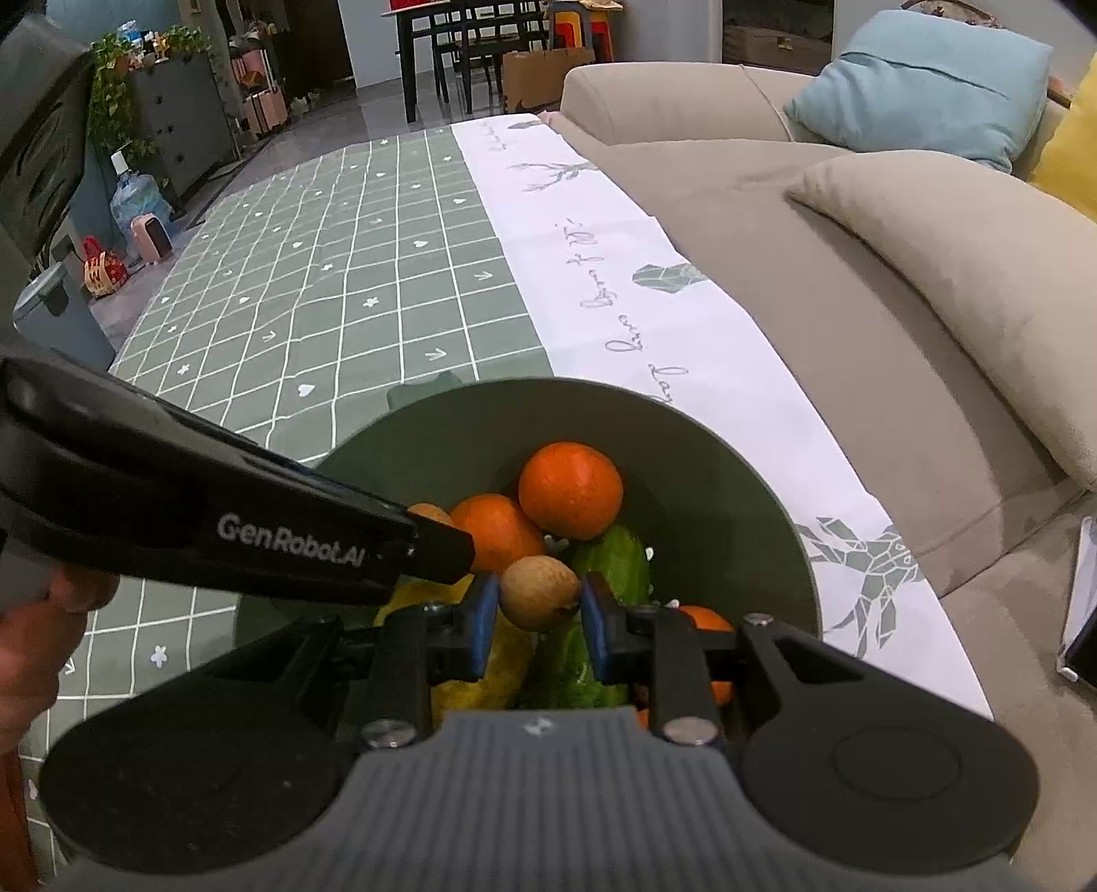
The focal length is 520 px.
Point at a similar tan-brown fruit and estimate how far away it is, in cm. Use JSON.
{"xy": [539, 595], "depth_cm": 13.5}
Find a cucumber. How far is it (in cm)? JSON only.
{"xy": [561, 679], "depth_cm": 16.9}
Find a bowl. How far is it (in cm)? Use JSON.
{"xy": [721, 537], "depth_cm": 18.7}
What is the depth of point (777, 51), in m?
2.19
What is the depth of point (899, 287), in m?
0.36
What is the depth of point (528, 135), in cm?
69.4
